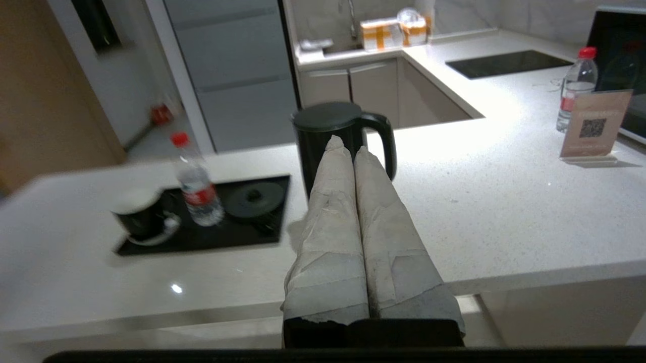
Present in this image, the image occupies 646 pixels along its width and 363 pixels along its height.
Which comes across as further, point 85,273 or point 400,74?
point 400,74

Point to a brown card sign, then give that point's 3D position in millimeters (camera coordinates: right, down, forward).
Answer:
(596, 123), at (597, -133, 700)

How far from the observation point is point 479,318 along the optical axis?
1264 mm

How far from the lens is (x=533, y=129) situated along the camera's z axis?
88.6 centimetres

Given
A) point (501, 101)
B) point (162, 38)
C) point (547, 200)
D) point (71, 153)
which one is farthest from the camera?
point (71, 153)

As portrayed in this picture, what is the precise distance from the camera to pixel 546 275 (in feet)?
1.667

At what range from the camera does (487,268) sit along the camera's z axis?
1.713 ft

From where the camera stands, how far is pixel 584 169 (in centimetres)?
70.2

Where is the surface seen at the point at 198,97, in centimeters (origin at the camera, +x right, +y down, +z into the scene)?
(-80.1, -54.7, 202.5)

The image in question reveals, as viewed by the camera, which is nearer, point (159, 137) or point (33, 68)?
point (33, 68)

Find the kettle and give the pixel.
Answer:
(326, 134)

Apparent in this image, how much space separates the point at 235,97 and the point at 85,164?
4.714 feet

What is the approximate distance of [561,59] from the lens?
1.364m

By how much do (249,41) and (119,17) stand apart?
108.63 inches

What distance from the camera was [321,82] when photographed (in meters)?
2.051

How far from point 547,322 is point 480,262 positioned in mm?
598

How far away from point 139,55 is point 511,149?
13.999ft

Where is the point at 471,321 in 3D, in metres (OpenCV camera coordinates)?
(0.577, 0.546, 1.259)

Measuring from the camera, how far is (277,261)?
0.598 meters
